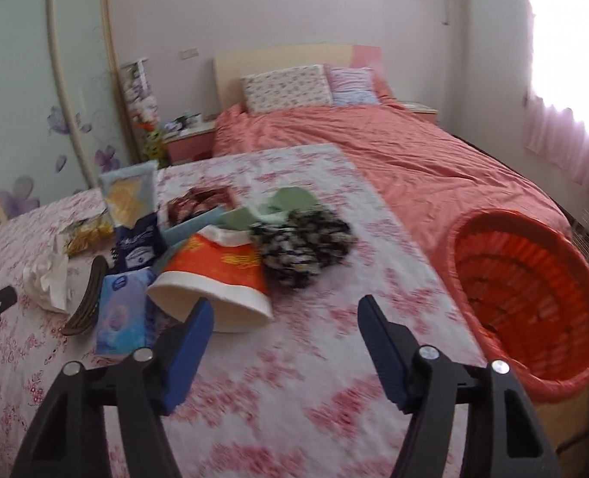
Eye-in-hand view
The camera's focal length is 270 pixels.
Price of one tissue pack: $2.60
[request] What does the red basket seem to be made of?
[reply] Plastic
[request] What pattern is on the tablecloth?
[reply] It has a reddish-pink floral pattern on a white background.
[request] Work out which of the brown hair clip at (86, 301) and the blue tissue pack at (120, 312) is closer to the camera. Answer in a sentence.
[reply] The blue tissue pack is closer.
[request] distance camera the black-and-white scrunchie at (302, 245)
Use m. Tell me briefly.
[reply] Depth: 0.212 metres.
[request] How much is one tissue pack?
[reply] One tissue pack costs $2.60.
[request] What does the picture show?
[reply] A bedroom with a cluttered table in front of a bed, a red basket to the right, and dark gripper fingers in the foreground.
